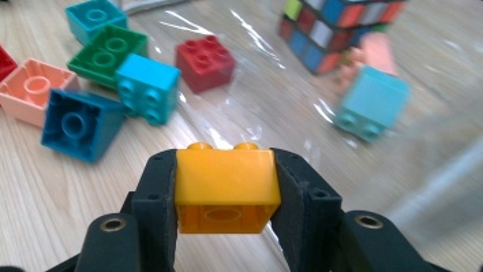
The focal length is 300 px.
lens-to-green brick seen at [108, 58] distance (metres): 0.187
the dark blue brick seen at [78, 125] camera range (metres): 0.167
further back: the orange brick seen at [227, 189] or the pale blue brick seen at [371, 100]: pale blue brick
